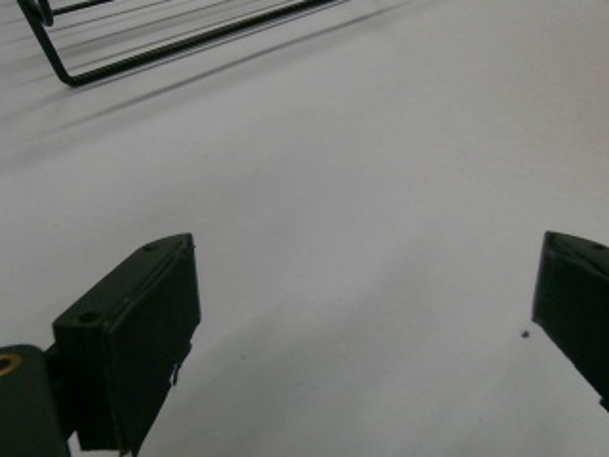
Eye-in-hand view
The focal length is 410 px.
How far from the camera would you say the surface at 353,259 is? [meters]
0.149 meters
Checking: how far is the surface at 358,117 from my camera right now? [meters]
0.196 meters
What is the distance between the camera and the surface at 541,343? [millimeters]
133 millimeters
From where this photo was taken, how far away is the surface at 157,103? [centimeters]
19.4 centimeters
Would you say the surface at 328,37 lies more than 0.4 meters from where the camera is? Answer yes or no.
No
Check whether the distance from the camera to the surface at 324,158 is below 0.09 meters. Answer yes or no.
No
